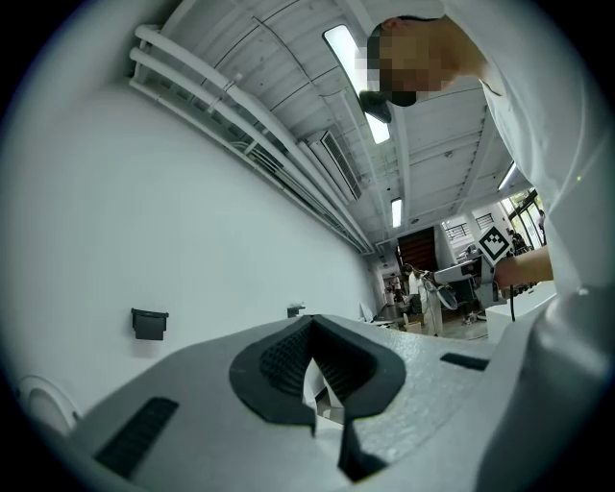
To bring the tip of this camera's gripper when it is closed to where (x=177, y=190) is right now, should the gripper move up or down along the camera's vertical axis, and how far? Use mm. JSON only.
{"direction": "up", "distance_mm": 423}

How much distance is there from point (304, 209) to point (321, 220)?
41.3 centimetres

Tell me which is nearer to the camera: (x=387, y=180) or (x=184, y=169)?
(x=184, y=169)

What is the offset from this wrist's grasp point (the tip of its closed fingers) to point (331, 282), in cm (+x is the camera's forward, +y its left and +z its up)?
(219.6, -37.4, -55.2)

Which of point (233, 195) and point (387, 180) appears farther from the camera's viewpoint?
point (387, 180)

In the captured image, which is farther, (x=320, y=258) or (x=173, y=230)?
(x=320, y=258)

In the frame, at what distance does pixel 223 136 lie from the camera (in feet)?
3.988

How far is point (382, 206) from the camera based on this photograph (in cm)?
259.6

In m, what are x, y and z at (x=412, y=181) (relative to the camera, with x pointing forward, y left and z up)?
(2.289, -2.012, 1.228)

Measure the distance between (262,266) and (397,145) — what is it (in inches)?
89.43

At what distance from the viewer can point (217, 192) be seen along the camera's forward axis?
1.046m

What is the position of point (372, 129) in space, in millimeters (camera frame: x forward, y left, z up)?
(1196, -673, 1208)

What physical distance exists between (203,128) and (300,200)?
145.2 centimetres

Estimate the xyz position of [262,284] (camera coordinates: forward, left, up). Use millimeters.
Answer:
(1185, 383, -341)

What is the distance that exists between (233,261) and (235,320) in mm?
424

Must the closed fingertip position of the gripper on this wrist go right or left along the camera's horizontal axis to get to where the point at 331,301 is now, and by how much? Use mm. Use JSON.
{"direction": "right", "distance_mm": 348}

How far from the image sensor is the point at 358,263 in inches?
169.31

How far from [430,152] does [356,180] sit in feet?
4.522

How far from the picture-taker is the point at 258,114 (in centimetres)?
95.6

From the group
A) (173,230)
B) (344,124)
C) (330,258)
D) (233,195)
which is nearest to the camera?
(173,230)

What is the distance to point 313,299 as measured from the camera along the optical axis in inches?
69.04

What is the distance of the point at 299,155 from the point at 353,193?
1125 millimetres

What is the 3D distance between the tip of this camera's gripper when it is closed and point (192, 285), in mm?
940

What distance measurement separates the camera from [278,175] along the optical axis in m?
1.705

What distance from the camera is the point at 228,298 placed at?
890 millimetres

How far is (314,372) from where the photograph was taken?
4.155 feet

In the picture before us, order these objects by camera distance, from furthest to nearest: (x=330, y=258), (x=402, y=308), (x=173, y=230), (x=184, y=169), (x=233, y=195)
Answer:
(x=402, y=308), (x=330, y=258), (x=233, y=195), (x=184, y=169), (x=173, y=230)
